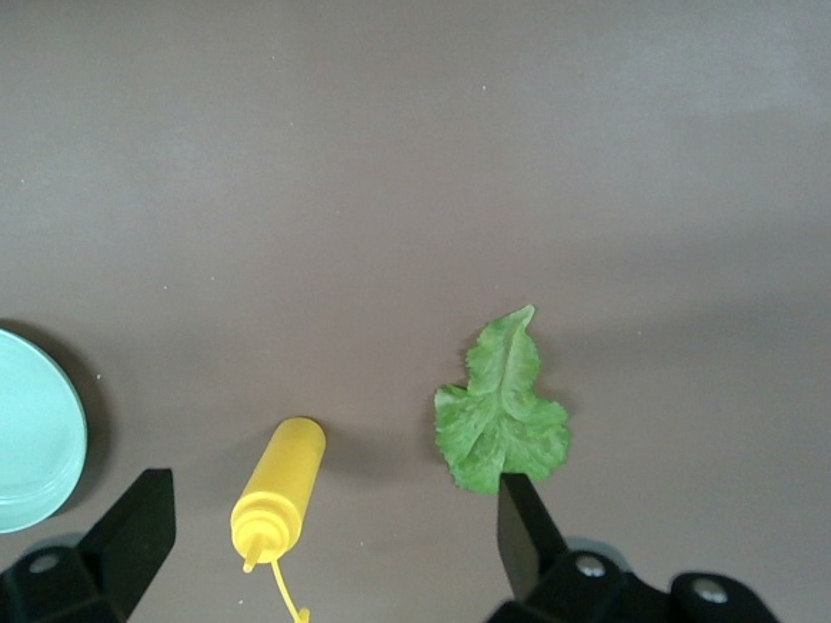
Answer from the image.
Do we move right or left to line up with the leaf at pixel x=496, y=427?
Right, no doubt.

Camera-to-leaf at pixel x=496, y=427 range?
About 47.8 cm.

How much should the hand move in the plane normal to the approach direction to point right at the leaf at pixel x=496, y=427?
It's 11.6 cm to the right and 10.1 cm down in the gripper's frame.

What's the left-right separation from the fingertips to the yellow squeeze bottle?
Maybe 5.8 cm to the left.

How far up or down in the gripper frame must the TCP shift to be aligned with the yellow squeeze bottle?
Nudge it 11.1 cm down.

